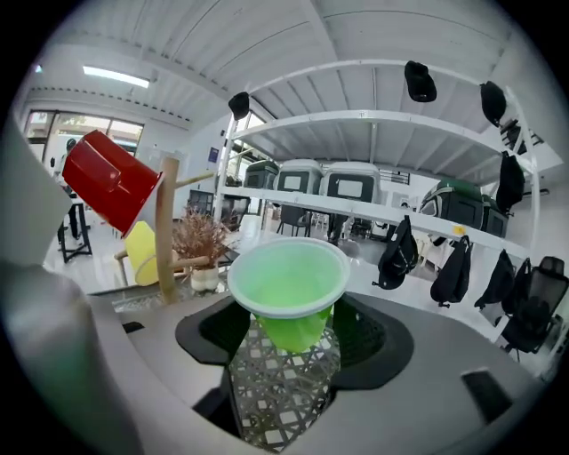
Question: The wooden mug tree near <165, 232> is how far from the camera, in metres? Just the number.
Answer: 0.12

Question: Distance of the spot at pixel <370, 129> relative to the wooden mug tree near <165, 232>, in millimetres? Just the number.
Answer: 859

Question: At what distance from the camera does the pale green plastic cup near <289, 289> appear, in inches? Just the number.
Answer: 4

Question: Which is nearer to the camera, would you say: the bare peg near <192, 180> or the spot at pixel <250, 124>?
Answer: bare peg near <192, 180>

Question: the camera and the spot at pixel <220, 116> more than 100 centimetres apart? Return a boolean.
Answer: true

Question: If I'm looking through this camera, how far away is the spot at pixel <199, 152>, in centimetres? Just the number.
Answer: 313

